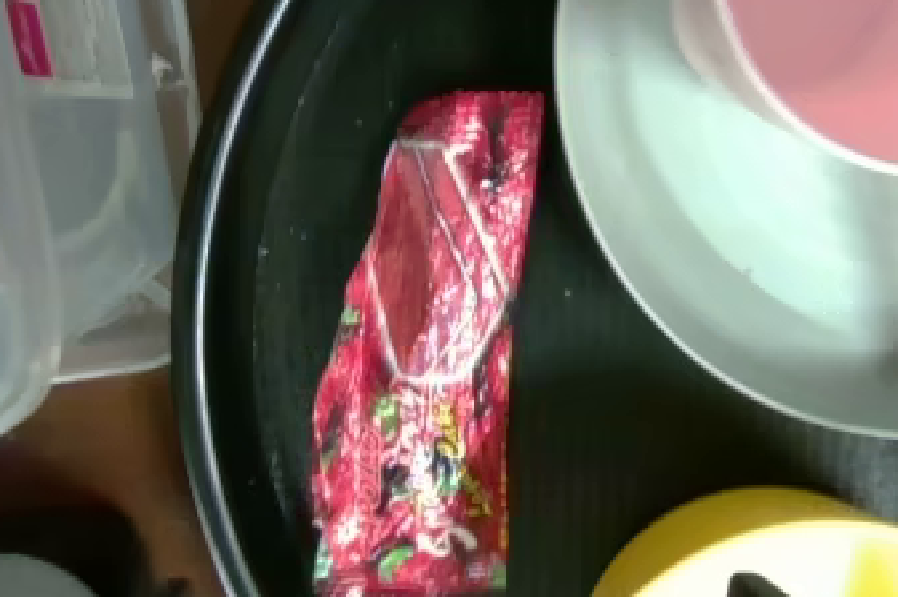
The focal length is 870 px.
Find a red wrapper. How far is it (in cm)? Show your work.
Pixel: (409, 409)
Endpoints: (337, 339), (510, 352)
Apparent span = √((510 - 337)² + (352 - 339)²) = 173 px
Physical span ≈ 4.5 cm
Distance from the camera = focal length × physical span / apparent span = 870 × 4.5 / 173 = 22.6 cm
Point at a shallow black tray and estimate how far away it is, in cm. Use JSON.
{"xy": [403, 17], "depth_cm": 21.4}
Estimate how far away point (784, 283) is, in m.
0.22
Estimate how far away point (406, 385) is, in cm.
22.1
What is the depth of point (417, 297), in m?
0.22
